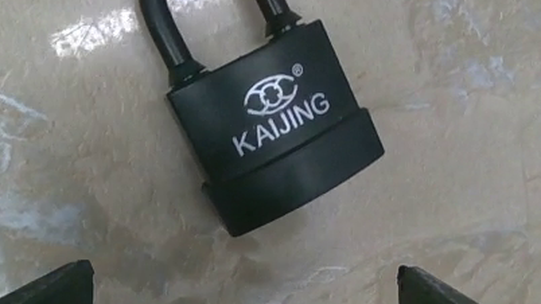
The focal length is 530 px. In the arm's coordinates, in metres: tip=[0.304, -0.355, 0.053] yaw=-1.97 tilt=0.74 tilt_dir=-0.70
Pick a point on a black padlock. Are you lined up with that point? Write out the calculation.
Black padlock: at (277, 129)
Where the gripper would land if it went straight down: (219, 243)
Error right in the picture ≈ 0.012 m
Error up in the picture ≈ 0.040 m
Picture right, in the arm's axes = (cos(yaw), sin(yaw)) = (cos(-1.97), sin(-1.97)) = (-0.389, -0.921)
Picture up, in the arm's axes = (-sin(yaw), cos(yaw)) = (0.921, -0.389)
Move = error right × picture right + error up × picture up = 0.012 × (-0.389, -0.921) + 0.040 × (0.921, -0.389) = (0.032, -0.027) m
Goal = tip + move = (0.304, -0.355) + (0.032, -0.027) = (0.336, -0.382) m
Length of the move = √(0.032² + (-0.027)²) = 0.042 m
Lined up (within 0.02 m)? 0.042 ≥ 0.02, so no
